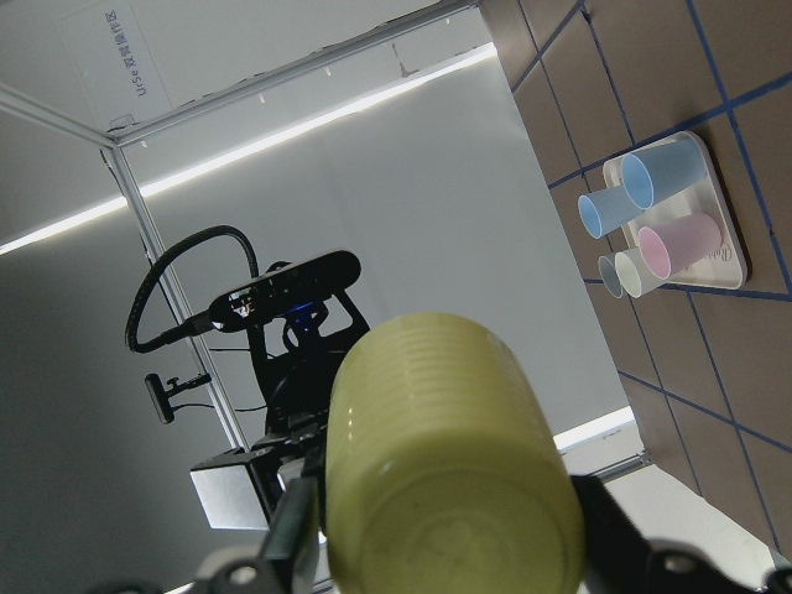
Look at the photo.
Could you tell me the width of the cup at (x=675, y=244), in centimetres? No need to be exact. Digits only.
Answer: 6
